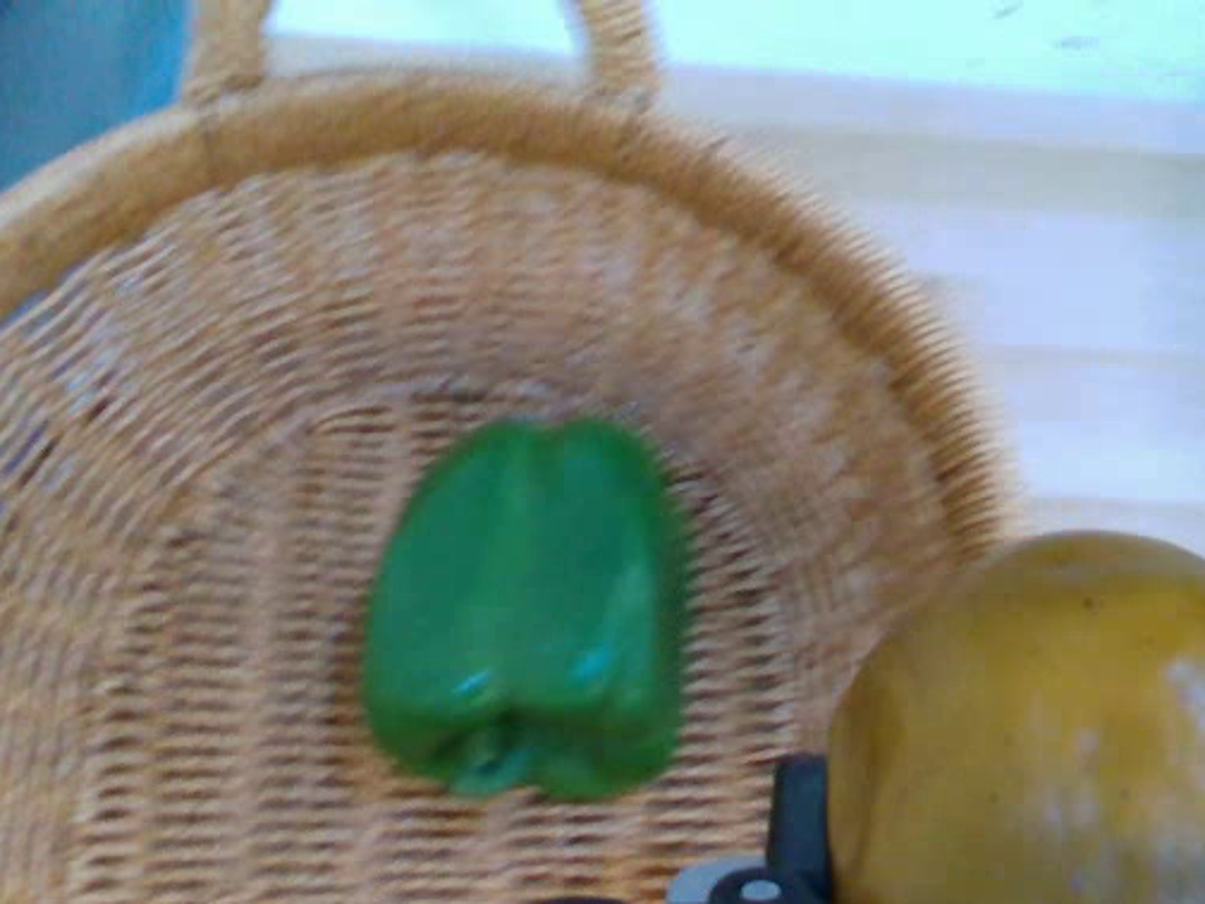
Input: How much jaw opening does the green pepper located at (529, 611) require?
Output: 7 centimetres
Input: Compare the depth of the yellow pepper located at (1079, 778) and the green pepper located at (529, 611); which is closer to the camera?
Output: the yellow pepper
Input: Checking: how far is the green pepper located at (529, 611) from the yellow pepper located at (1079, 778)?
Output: 18 centimetres
